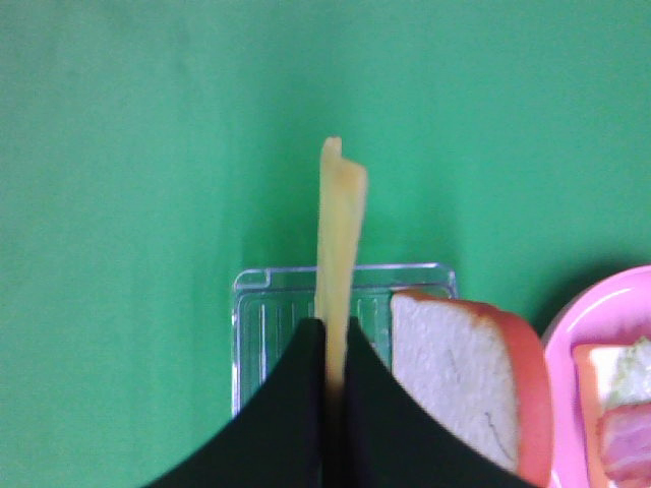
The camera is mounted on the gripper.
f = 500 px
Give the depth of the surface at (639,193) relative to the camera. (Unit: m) Approximately 0.386 metres.
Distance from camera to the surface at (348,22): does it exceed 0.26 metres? Yes.
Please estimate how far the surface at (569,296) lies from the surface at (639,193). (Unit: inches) Approximately 3.9 inches.
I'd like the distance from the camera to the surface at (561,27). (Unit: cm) Approximately 39.1 centimetres.
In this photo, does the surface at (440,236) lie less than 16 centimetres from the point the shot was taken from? No.
